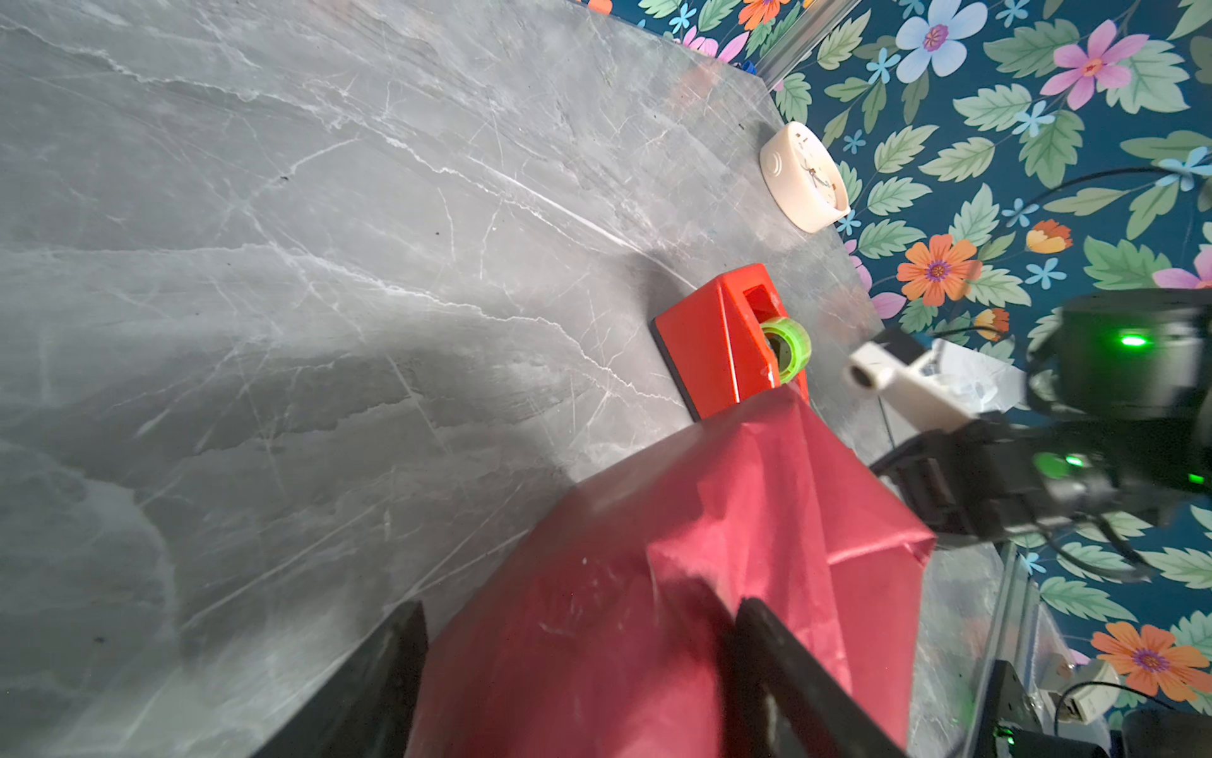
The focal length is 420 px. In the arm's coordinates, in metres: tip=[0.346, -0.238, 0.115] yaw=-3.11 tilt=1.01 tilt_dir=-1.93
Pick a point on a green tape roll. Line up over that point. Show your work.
Green tape roll: at (789, 340)
Going straight down, the gripper lands at: (578, 627)
Error right in the image ≈ 0.177 m
Error up in the image ≈ 0.140 m
Image right, in the arm's axes = (cos(yaw), sin(yaw)) = (cos(-3.11), sin(-3.11)) = (-1.000, -0.032)
Image up, in the arm's axes = (-sin(yaw), cos(yaw)) = (0.032, -1.000)
Move = error right × image right + error up × image up = 0.177 × (-1.000, -0.032) + 0.140 × (0.032, -1.000) = (-0.173, -0.146) m
Target = tip + move = (0.346, -0.238) + (-0.173, -0.146) = (0.173, -0.384) m
Distance to move = √((-0.173)² + (-0.146)²) = 0.226 m
Lined up before moving (within 0.02 m)? 0.226 ≥ 0.02, so no
